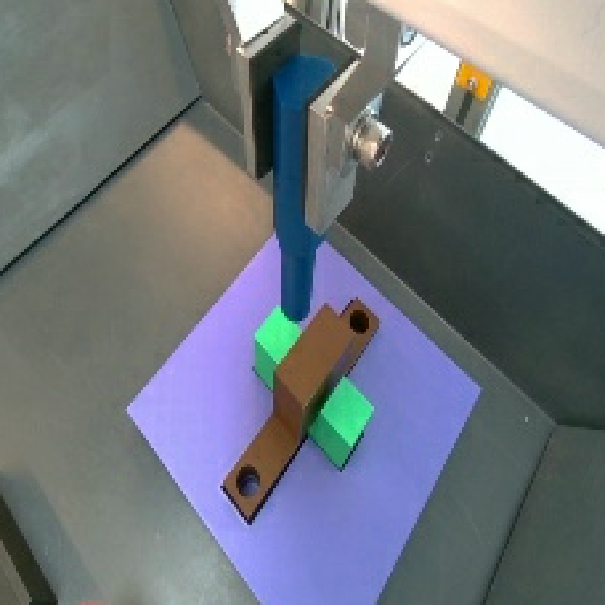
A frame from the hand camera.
What is the real-world size of the green block at (343,417) at its longest? (in inches) Digits only. 2.1
How far is the green block at (343,417) from where the picture was taken? (in inches) Digits only. 12.3
Estimate the camera's range to the lavender-blue slab at (325,534). (in inches) Digits only. 12.9
